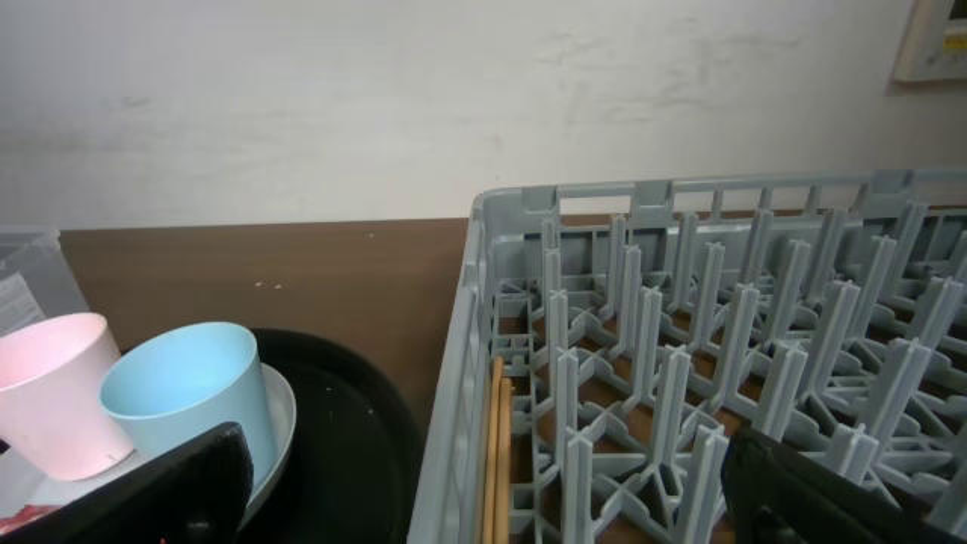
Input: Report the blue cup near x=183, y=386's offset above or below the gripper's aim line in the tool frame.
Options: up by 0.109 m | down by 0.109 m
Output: down by 0.109 m
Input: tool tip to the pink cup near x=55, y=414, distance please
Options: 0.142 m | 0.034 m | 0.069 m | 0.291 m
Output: 0.291 m
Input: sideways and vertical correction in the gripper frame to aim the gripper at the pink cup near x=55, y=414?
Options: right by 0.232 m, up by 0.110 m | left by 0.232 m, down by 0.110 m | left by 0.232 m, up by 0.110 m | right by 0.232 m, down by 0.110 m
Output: left by 0.232 m, down by 0.110 m
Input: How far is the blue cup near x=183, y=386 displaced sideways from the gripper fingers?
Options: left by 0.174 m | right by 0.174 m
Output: left by 0.174 m
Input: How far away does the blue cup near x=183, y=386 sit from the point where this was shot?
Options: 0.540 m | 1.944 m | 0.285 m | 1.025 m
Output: 0.285 m
